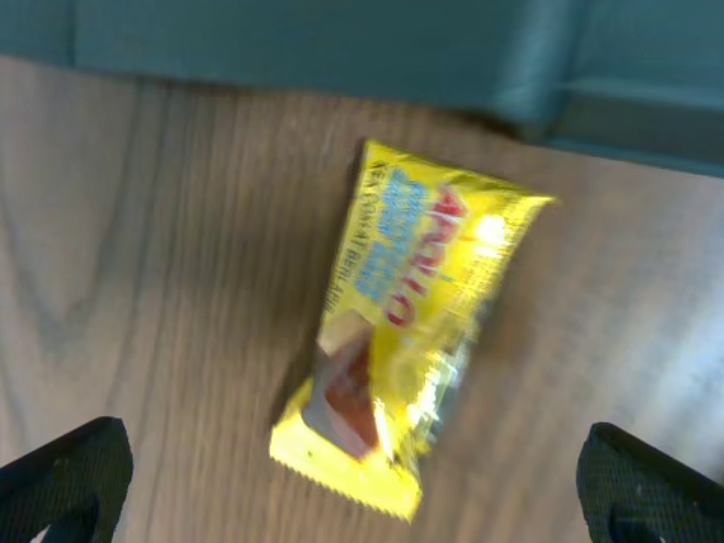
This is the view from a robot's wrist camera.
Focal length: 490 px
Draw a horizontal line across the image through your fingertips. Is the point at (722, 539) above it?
no
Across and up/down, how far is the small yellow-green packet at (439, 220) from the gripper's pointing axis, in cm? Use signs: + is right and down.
+2.5, -2.7
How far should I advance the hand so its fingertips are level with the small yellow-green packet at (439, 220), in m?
0.053
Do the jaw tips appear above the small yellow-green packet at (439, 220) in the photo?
no
